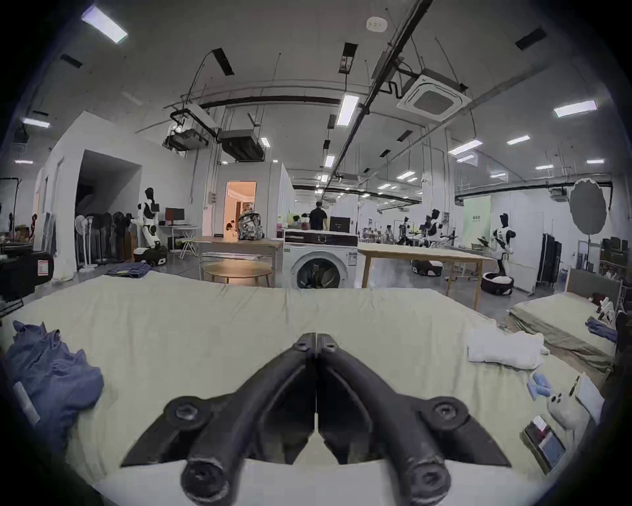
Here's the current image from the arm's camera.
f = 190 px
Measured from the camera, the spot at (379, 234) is 7.39 m away.
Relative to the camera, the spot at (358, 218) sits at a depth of 7.55 m.
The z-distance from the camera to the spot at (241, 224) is 1.63 m.
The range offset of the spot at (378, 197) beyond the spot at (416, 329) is 6.83 m.
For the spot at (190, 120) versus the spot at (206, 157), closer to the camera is the spot at (190, 120).
